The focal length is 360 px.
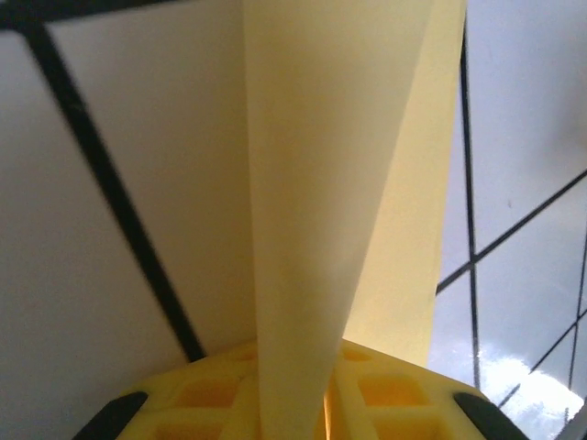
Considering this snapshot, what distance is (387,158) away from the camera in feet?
0.310

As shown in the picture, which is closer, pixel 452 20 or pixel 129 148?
pixel 129 148

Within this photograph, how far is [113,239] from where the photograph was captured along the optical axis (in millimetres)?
66

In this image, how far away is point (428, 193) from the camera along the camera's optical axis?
10.9 centimetres

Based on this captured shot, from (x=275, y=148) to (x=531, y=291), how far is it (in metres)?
0.159

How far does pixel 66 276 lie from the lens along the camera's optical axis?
0.063m

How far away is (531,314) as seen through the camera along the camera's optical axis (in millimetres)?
178

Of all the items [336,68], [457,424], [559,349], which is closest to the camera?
[457,424]

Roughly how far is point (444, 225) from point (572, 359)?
7.63 inches

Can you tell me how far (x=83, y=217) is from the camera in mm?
62

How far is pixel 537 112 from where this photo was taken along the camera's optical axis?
134mm

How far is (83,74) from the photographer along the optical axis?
5.7 cm

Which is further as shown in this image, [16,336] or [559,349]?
[559,349]

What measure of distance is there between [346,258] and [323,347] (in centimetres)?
2.3

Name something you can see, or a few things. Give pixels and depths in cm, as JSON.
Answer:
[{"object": "yellow sheet", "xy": [321, 183], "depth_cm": 8.2}]

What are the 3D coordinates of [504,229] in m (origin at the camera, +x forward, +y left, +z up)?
(0.142, -0.084, -0.003)

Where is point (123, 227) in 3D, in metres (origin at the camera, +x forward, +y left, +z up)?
(0.066, 0.031, -0.001)

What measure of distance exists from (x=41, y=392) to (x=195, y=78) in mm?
64
